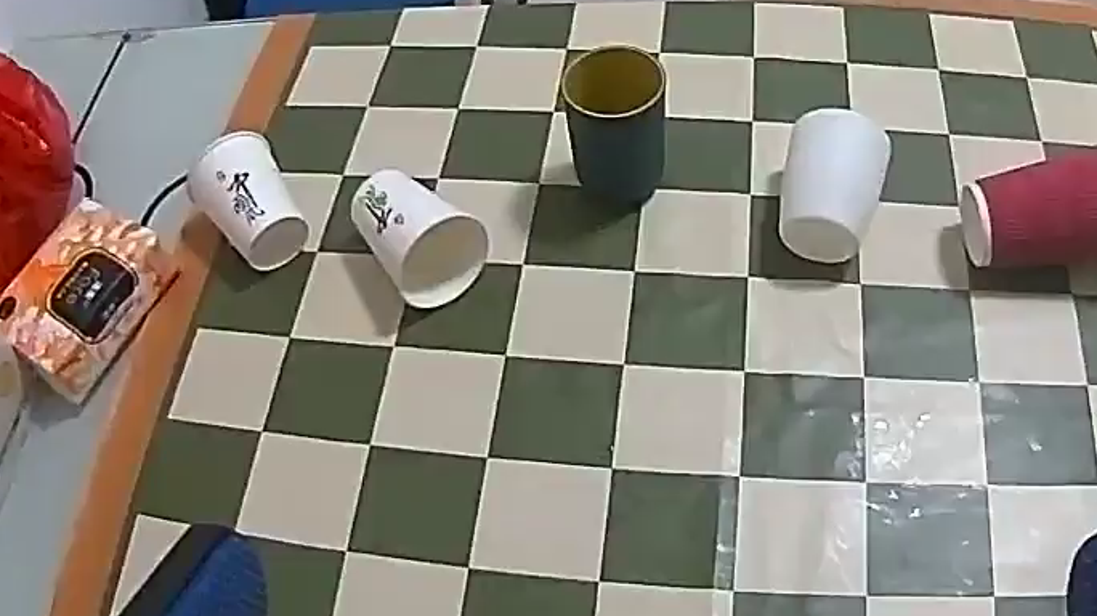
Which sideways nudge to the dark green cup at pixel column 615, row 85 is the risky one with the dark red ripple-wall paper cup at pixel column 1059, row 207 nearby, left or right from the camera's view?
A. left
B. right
B. right
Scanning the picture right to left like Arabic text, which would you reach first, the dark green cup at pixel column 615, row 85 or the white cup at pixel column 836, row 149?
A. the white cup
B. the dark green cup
A. the white cup
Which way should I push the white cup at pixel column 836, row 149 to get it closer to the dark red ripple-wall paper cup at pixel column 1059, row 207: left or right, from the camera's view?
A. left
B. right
B. right
